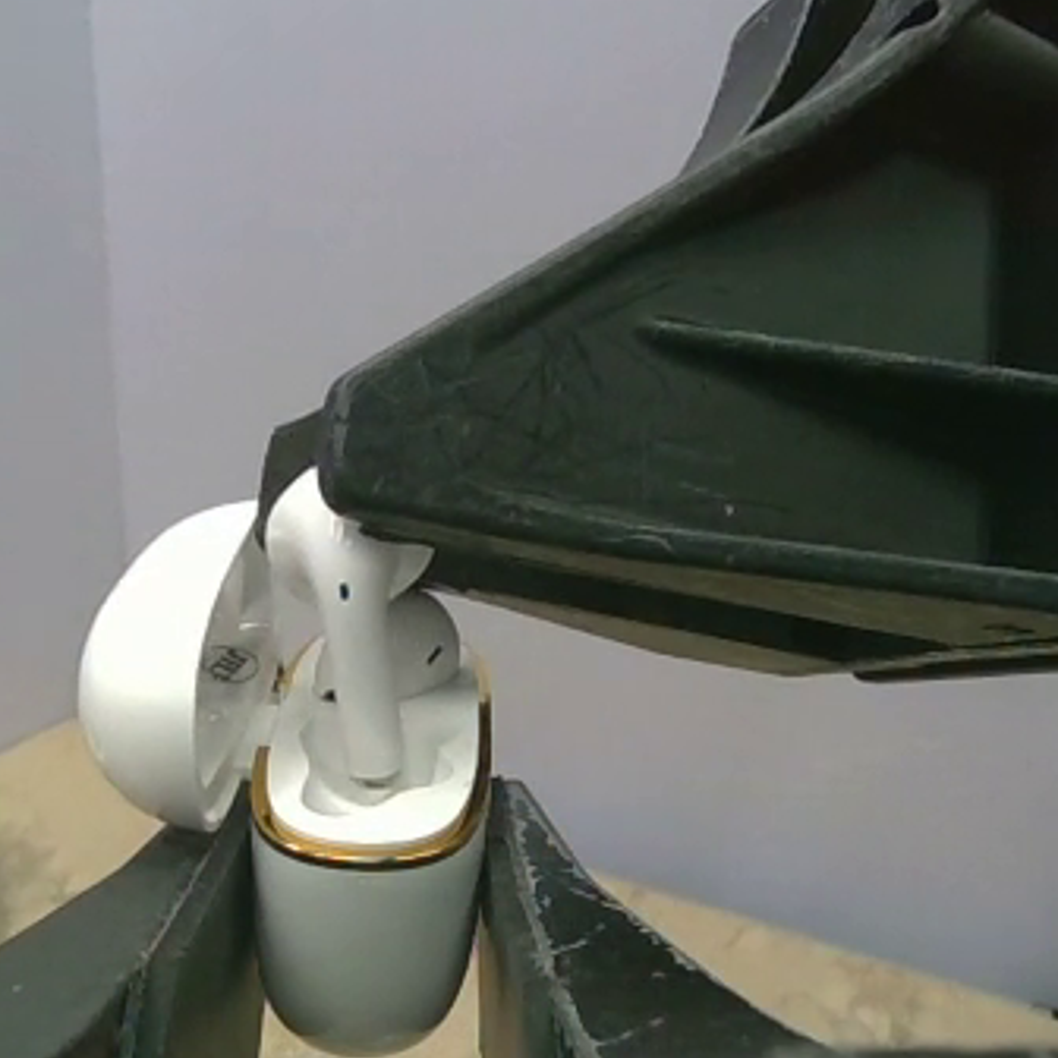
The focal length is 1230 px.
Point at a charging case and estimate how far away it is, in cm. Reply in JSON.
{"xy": [193, 713], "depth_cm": 10.8}
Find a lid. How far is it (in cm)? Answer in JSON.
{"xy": [181, 643], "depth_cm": 11.0}
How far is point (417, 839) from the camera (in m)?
0.110
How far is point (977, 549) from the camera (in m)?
0.129
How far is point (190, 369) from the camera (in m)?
0.836
